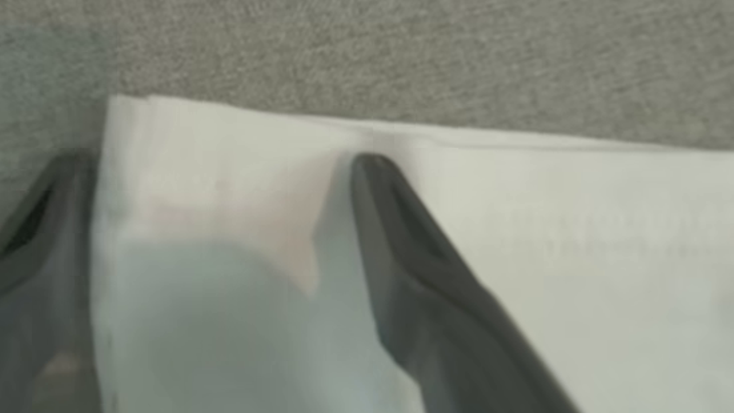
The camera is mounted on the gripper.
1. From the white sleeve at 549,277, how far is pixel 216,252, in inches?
The distance is about 2.4 inches.
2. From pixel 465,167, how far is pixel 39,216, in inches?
The distance is about 2.9 inches.
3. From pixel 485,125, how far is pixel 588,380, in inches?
The distance is about 1.9 inches.
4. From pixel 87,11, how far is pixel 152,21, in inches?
The distance is about 0.4 inches.
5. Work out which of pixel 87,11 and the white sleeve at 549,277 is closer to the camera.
Closer: pixel 87,11
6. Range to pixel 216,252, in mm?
Depth: 98 millimetres.
